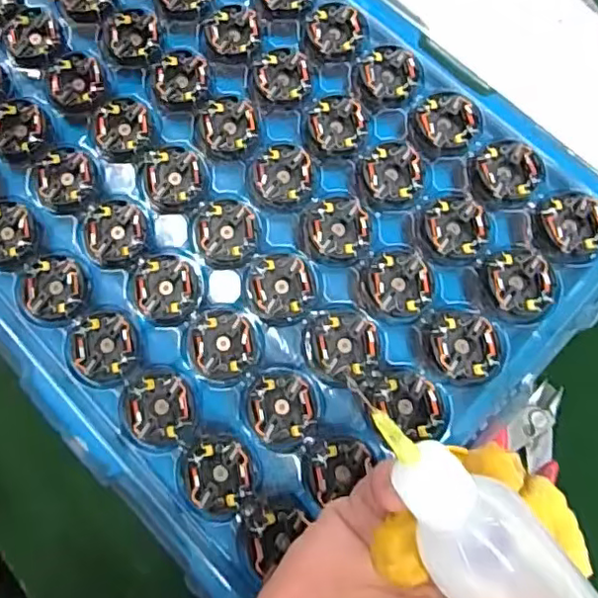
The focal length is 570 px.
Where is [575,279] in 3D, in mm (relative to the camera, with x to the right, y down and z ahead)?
(127, -14, 289)

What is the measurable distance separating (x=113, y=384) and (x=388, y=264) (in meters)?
0.142

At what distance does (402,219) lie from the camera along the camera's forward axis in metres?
0.309

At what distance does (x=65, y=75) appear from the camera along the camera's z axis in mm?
276

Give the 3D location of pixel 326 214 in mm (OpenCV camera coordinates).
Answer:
(12, -44, 283)

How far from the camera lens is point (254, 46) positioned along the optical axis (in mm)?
287

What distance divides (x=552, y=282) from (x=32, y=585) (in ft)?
0.922

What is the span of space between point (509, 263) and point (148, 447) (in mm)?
190

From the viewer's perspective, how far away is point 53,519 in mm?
292

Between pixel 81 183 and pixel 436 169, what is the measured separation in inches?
7.06

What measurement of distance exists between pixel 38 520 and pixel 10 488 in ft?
0.070

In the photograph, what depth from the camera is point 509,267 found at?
288 mm

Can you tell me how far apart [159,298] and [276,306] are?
0.056 metres

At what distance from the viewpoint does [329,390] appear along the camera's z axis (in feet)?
0.905

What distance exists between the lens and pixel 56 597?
0.278m

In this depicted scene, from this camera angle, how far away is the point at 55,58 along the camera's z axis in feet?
0.905

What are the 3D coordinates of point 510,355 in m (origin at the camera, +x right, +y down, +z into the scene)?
(0.094, 0.021, 0.285)

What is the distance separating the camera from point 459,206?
287mm
